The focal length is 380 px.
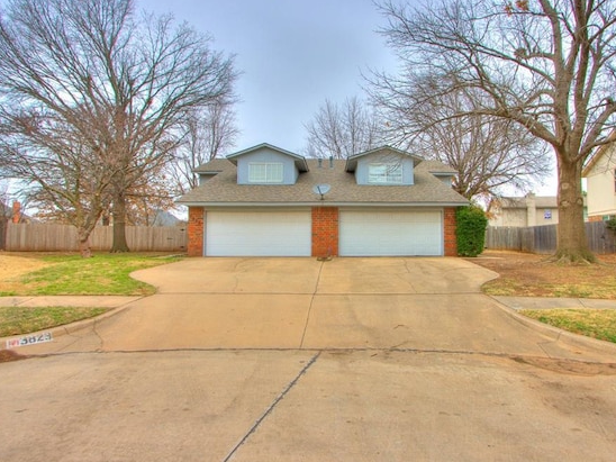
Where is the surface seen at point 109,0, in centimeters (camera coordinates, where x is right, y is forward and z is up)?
(-1076, 2069, 1256)

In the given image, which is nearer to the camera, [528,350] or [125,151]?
[528,350]

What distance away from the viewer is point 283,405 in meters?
3.77

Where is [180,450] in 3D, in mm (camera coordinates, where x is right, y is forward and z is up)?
(-979, 3024, -1689)

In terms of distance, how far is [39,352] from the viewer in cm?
574

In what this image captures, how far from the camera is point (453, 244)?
15834 mm

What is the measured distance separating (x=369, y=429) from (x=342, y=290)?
5841 millimetres

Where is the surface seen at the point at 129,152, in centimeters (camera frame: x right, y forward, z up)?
(-835, 1809, 373)

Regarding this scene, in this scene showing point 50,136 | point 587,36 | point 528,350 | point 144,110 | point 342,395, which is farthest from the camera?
point 144,110

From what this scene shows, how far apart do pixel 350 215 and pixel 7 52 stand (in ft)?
59.4

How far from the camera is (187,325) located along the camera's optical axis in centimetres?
684

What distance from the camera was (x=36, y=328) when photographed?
6431 millimetres

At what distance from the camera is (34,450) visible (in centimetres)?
311

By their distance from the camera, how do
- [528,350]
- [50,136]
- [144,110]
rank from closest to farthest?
[528,350] → [50,136] → [144,110]

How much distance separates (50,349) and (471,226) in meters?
14.5

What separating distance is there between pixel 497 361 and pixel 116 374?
191 inches

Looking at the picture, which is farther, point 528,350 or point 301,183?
point 301,183

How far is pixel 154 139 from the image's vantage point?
21.1 metres

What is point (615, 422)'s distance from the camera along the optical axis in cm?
334

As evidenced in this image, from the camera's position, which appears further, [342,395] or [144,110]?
[144,110]

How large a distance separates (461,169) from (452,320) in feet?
70.2

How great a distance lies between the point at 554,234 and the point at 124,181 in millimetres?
24412

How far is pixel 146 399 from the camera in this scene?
3.97 meters
